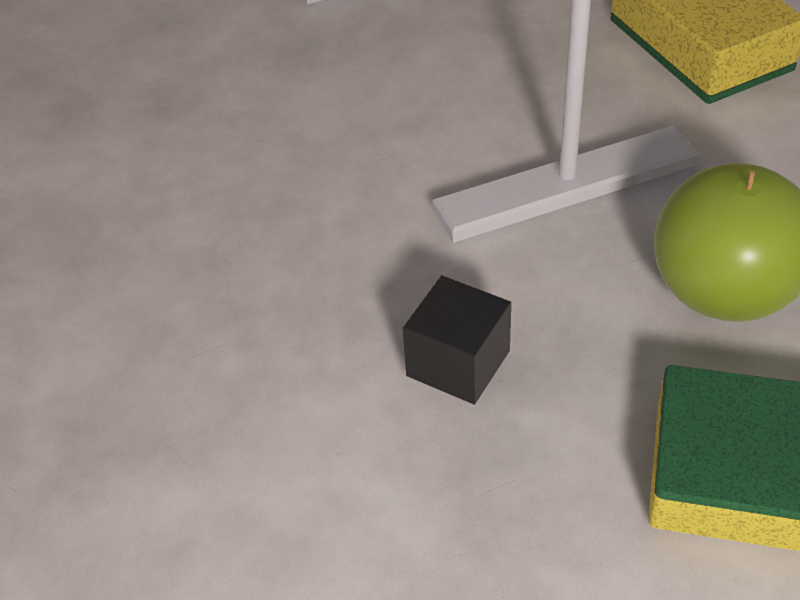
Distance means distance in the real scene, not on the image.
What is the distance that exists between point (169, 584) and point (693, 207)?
310mm

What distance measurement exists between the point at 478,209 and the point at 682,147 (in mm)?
133

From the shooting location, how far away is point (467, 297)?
0.575m

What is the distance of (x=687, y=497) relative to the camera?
1.646ft

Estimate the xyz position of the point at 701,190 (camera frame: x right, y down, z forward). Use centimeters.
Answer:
(15.1, -5.5, 57.3)

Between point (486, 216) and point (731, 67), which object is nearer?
point (486, 216)

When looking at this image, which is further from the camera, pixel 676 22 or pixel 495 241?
pixel 676 22

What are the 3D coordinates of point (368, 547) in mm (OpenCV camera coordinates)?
(-15, 114, 528)

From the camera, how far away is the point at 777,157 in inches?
27.23

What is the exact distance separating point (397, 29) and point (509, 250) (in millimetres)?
228

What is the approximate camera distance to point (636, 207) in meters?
0.669

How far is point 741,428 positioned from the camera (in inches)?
20.61

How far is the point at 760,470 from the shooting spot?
1.667ft

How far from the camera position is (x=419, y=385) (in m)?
0.590

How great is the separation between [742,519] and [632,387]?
0.324 ft

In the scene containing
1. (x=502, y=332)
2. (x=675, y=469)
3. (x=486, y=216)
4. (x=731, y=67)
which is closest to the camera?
(x=675, y=469)

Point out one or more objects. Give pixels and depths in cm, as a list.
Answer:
- cube [457,339]: 55.7 cm

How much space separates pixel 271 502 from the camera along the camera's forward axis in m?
0.547
